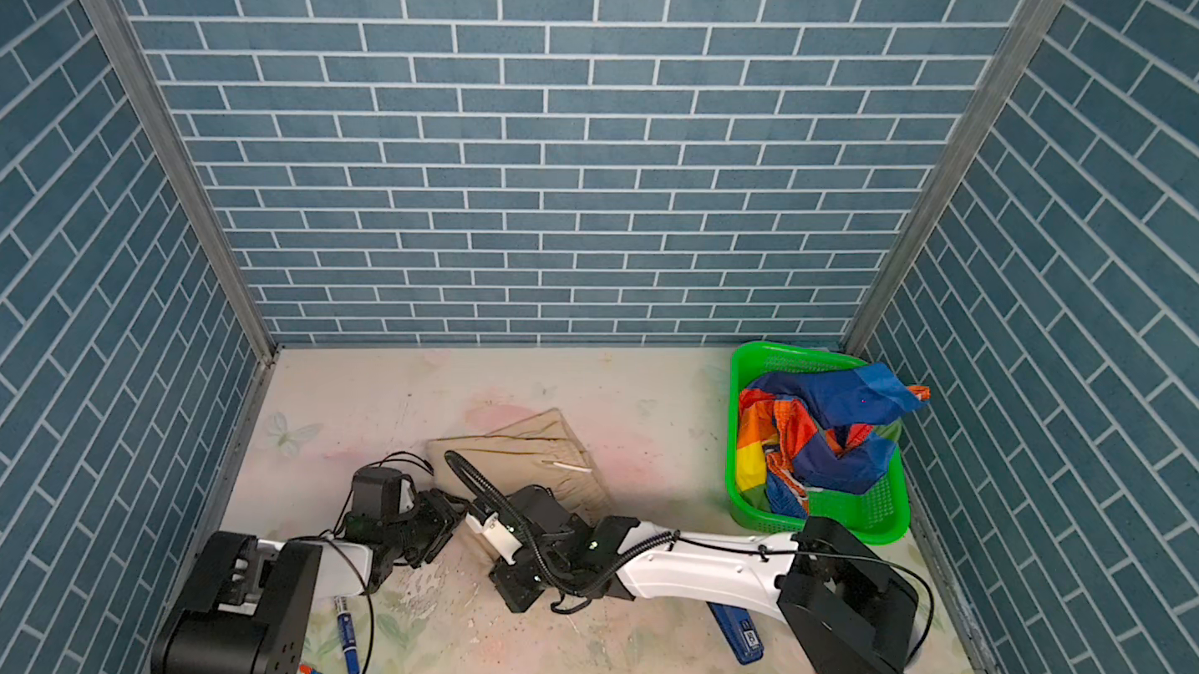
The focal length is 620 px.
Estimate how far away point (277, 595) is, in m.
0.488
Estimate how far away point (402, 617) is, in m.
0.890
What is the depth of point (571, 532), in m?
0.689
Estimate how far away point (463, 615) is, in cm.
89.3
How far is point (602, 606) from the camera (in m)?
0.904
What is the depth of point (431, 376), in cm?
119.8
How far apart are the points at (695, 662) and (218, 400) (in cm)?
91.1
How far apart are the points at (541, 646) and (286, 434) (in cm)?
59.1
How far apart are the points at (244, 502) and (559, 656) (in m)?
0.575
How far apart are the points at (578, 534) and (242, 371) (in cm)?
83.7
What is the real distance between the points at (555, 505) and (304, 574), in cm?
28.2
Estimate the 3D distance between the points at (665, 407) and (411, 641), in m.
0.604
